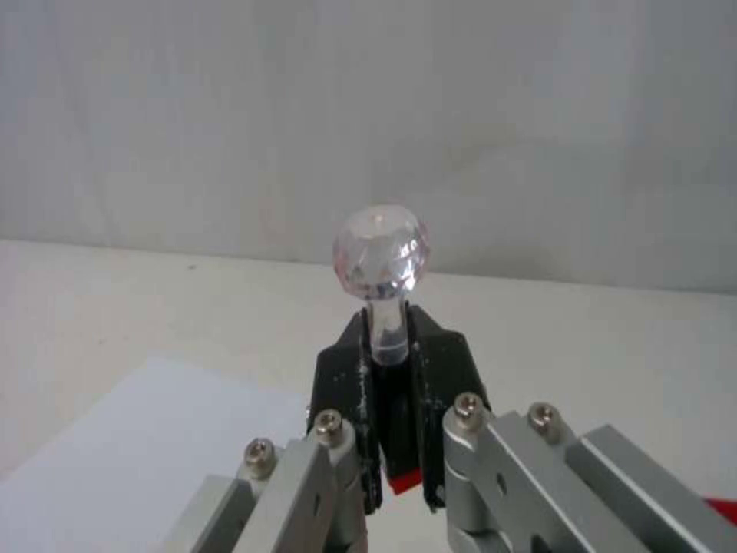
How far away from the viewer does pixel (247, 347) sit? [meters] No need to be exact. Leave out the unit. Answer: 0.34
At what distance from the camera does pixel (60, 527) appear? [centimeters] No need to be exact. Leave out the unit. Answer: 22
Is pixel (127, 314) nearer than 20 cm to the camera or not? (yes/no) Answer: no
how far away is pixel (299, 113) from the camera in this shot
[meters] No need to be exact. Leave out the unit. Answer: 0.40
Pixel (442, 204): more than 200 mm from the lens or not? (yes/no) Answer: yes
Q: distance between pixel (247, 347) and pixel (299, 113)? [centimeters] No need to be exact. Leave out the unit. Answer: 19
